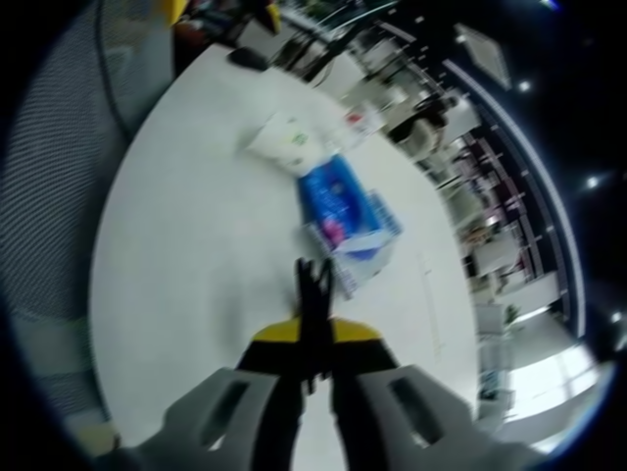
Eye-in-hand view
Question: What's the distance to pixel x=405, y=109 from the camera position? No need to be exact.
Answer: approx. 143 in

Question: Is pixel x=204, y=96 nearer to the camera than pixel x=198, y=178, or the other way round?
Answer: pixel x=198, y=178

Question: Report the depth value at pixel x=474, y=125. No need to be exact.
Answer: approx. 155 in

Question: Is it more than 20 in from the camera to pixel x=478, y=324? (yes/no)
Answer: yes

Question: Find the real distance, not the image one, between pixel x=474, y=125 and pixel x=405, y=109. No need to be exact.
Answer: approx. 99 in

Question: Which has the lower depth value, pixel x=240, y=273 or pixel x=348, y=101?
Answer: pixel x=240, y=273

